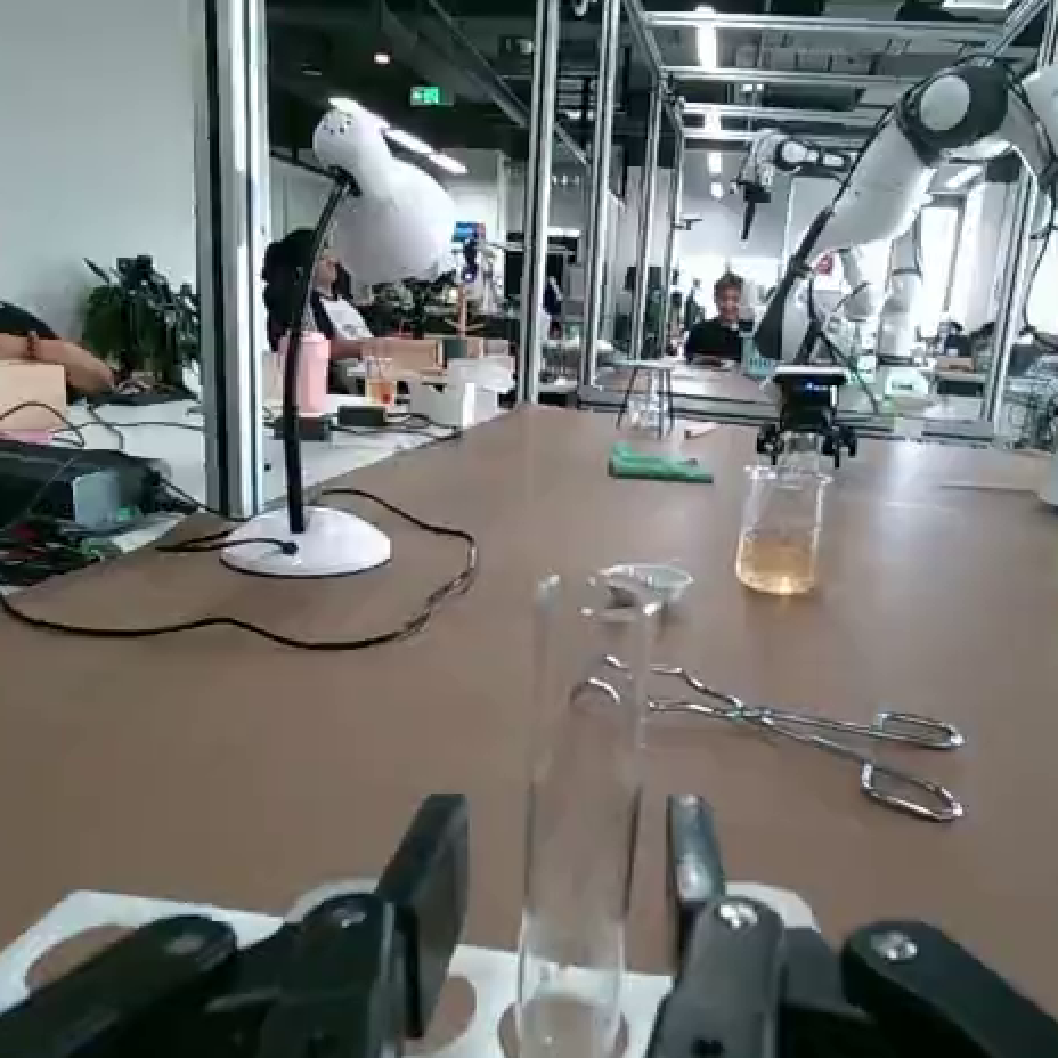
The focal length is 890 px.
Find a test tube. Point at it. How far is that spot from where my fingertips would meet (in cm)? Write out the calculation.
Where the fingertips would meet: at (570, 837), depth ≈ 15.6 cm
Test tube: at (596, 628), depth ≈ 13.7 cm
Ahead = object depth - fingertip depth = 13.7 - 15.6 = -1.9 cm
Right of the fingertips ≈ 0.5 cm
Down from the fingertips ≈ -3.9 cm
Total distance = √(ahead² + right² + down²) = √((-1.9)² + 0.5² + (-3.9)²) = 4.4 cm
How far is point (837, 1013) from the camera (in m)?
0.10
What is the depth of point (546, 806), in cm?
14.3
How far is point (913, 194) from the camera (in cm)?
127.0
